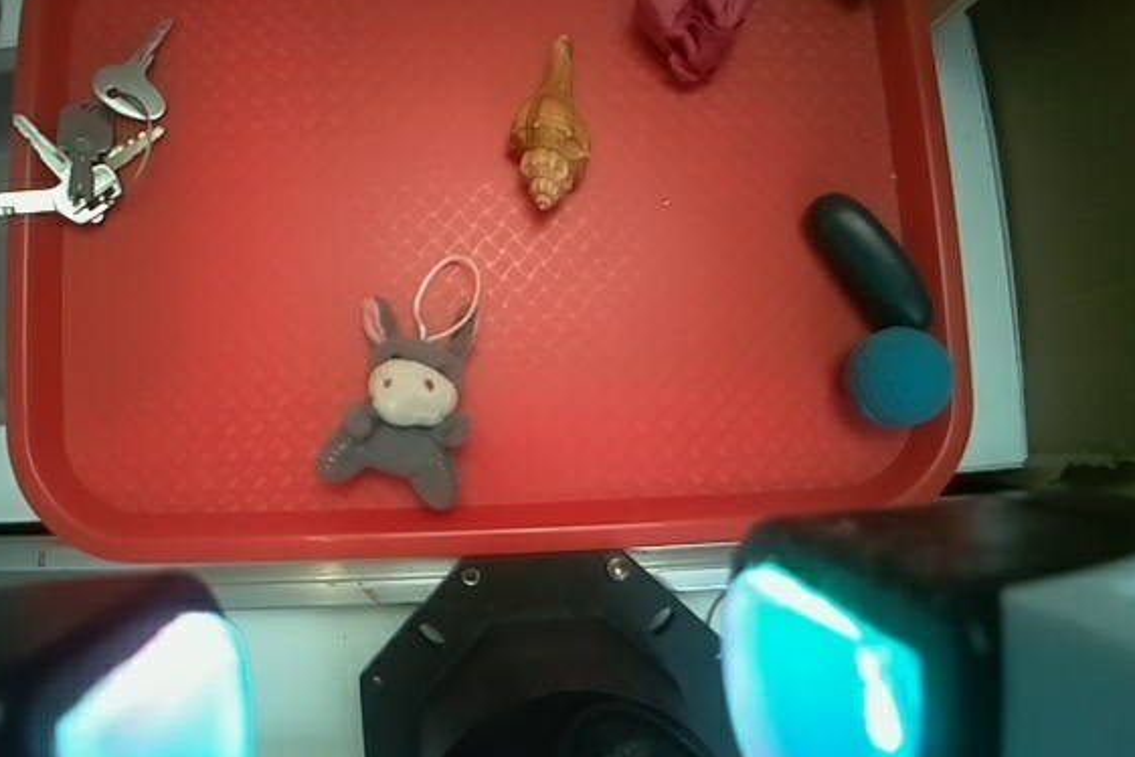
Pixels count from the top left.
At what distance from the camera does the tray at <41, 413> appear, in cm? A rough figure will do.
27
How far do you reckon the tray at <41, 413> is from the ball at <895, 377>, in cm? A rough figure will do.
35
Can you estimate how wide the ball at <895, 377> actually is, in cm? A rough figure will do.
4
